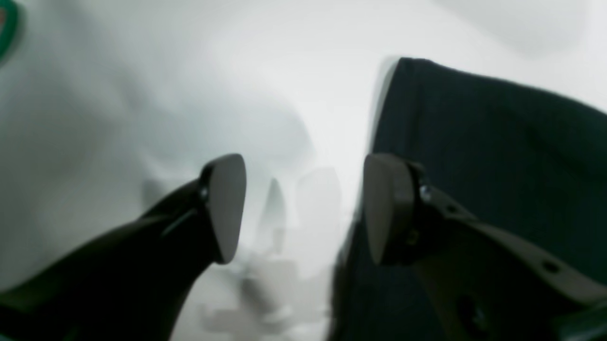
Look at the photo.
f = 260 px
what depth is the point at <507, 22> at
16.6 centimetres.
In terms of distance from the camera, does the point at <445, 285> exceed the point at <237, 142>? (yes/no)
No.
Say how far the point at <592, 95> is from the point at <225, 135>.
23.9 centimetres.
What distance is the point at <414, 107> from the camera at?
17.1 centimetres.
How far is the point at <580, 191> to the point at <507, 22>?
12.0 centimetres.
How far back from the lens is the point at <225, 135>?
18.1 centimetres.
